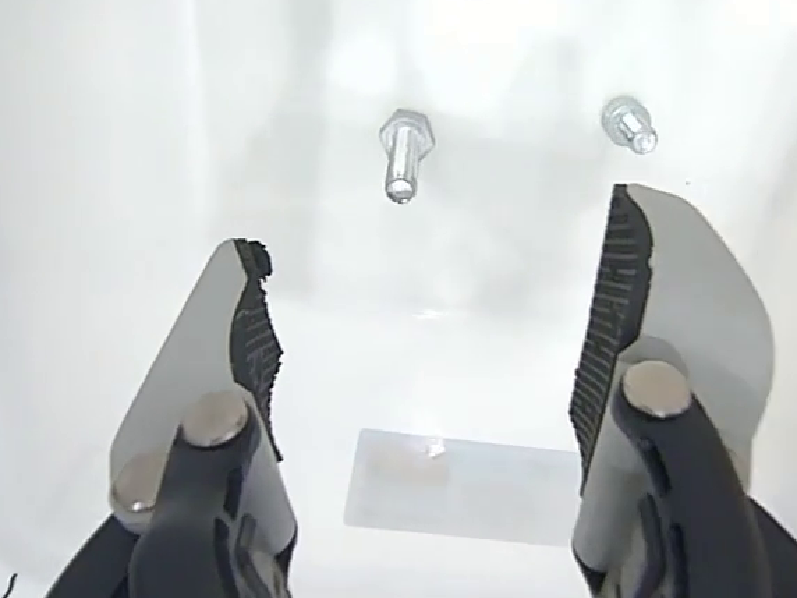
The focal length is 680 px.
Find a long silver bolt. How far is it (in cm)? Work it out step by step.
Pixel: (404, 135)
Opposite edges: (404, 108), (412, 197)
Apparent size = √((412 - 404)² + (197 - 108)²) = 89 px
Physical size ≈ 2.5 cm
Depth = focal length · physical size / apparent size = 680 · 2.5 / 89 = 19.1 cm
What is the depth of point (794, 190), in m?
0.20
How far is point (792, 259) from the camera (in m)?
0.21
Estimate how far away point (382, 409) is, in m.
0.24
